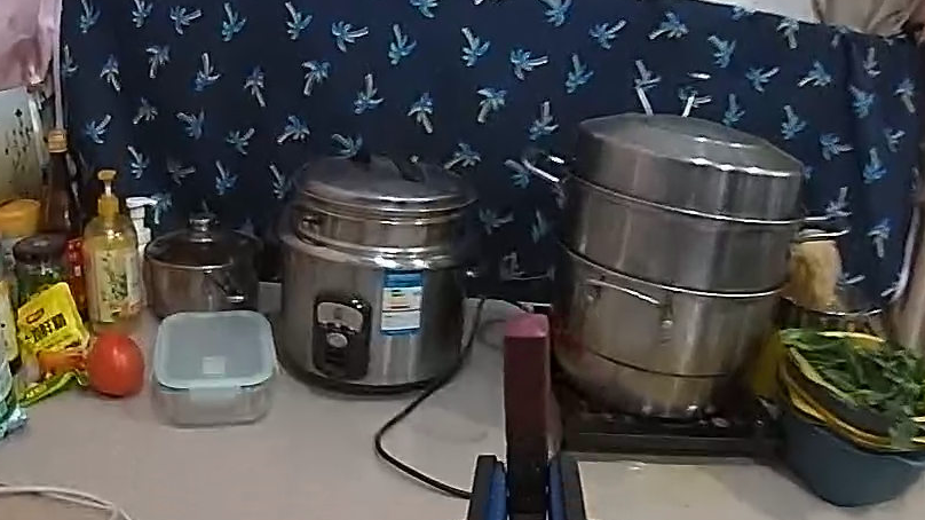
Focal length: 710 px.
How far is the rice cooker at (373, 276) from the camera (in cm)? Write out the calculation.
Actual span: about 22.4 cm
Endpoints: (282, 272), (465, 280)
Span in the image = sqrt((465 - 282)^2 + (280 - 272)^2) = 183 px
Depth = focal length * actual span / span in the image = 710 * 22.4 / 183 = 86.9 cm
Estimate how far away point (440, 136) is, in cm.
103.3
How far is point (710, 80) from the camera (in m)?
1.034
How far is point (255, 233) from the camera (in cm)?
108.1
